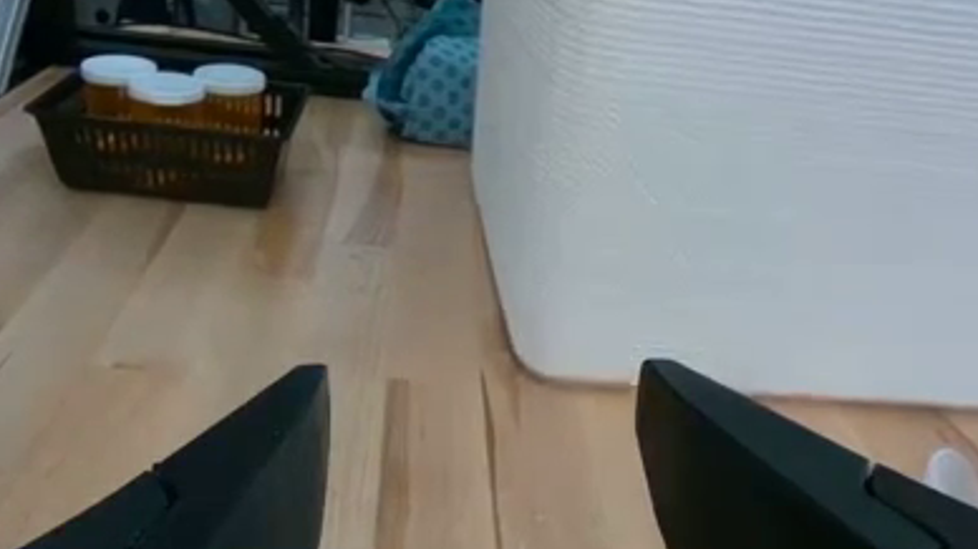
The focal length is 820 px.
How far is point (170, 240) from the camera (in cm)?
46.7
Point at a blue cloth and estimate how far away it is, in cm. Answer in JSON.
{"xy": [419, 89], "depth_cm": 62.7}
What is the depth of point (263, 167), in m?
0.487
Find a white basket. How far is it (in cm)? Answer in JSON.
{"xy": [858, 127], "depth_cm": 31.7}
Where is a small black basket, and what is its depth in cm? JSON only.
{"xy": [117, 157], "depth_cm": 48.5}
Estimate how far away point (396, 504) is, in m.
0.314
